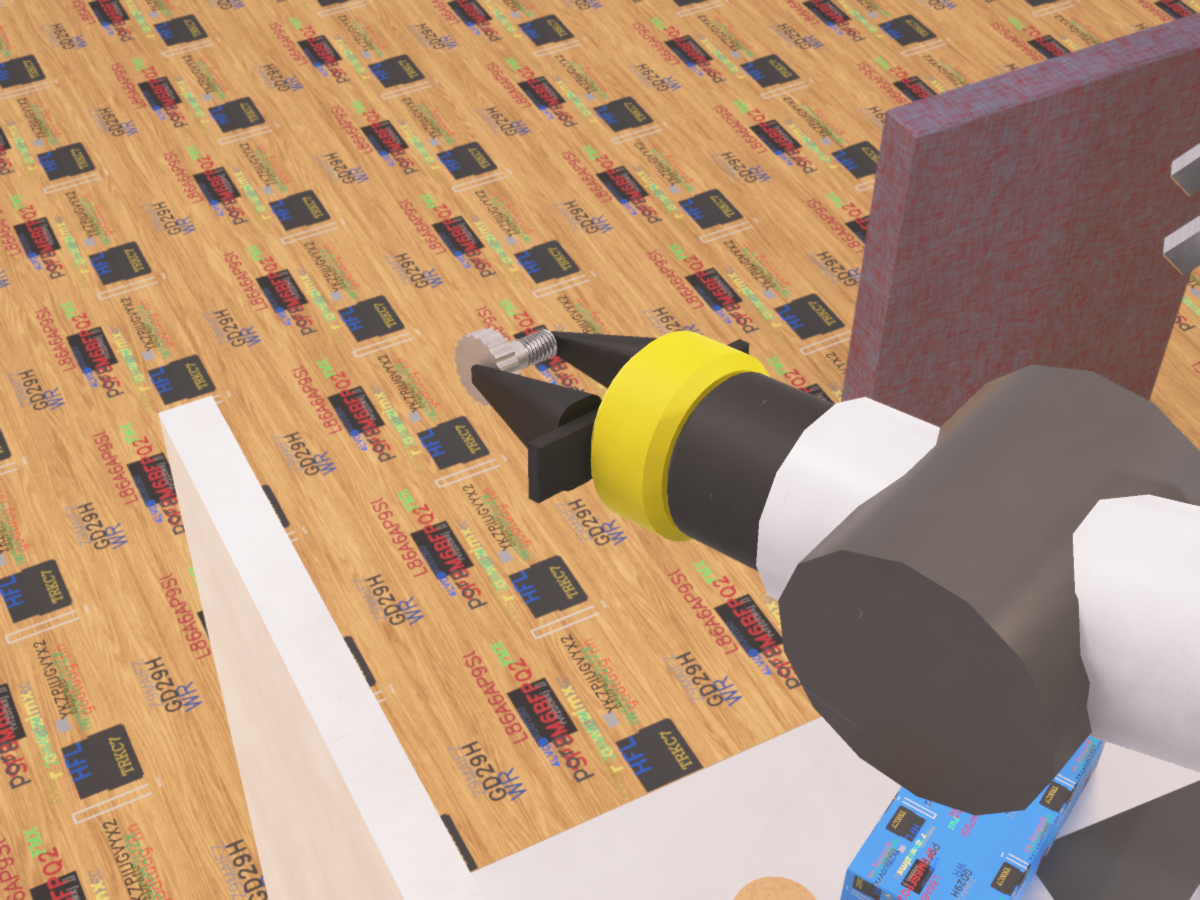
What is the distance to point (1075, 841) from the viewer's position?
94.4cm

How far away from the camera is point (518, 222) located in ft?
9.101

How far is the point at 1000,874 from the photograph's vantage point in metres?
0.879

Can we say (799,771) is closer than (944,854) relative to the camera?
No

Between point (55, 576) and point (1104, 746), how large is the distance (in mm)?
1596

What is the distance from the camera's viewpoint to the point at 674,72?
3073 millimetres

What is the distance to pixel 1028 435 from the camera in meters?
0.537

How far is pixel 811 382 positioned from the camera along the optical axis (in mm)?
2527

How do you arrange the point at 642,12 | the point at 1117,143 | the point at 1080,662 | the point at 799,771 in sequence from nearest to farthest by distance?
the point at 1080,662 → the point at 799,771 → the point at 1117,143 → the point at 642,12

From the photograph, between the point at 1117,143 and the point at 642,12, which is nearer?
the point at 1117,143

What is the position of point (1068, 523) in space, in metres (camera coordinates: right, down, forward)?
(0.136, 0.021, 0.516)

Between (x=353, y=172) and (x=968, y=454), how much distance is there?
7.929ft

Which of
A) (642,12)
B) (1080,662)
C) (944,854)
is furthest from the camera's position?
(642,12)

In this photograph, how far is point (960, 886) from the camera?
0.874 metres

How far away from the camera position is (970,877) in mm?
878

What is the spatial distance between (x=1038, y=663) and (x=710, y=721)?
163.9cm

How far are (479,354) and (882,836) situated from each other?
14.50 inches

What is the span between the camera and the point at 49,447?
2.414m

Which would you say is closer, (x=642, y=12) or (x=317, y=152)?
(x=317, y=152)

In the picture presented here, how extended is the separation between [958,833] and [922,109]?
111.9cm

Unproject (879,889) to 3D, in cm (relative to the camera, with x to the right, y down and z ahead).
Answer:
(13.8, 21.7, 87.4)

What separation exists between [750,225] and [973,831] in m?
1.959

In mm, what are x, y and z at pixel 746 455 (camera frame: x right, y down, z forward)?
(48, 2, 586)
